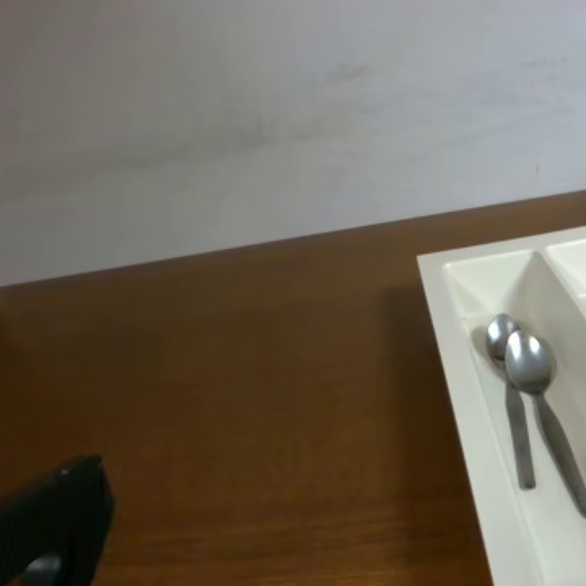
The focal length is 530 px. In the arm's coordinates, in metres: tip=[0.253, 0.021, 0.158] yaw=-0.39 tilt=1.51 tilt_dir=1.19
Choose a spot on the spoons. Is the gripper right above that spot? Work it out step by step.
Spoons: pixel (533, 391)
Spot straight below the gripper: below the picture
Error right in the picture ~ 0.079 m
Error up in the picture ~ 0.196 m
Picture right, in the arm's axes = (cos(yaw), sin(yaw)) = (cos(-0.39), sin(-0.39)) = (0.925, -0.380)
Picture up, in the arm's axes = (-sin(yaw), cos(yaw)) = (0.380, 0.925)
Move = error right * picture right + error up * picture up = 0.079 * (0.925, -0.380) + 0.196 * (0.380, 0.925) = (0.148, 0.151) m
Target = tip + move = (0.253, 0.021) + (0.148, 0.151) = (0.401, 0.172) m
Length of the move = sqrt(0.148**2 + 0.151**2) = 0.211 m
Lined up (within 0.02 m)? 0.211 >= 0.02, so no
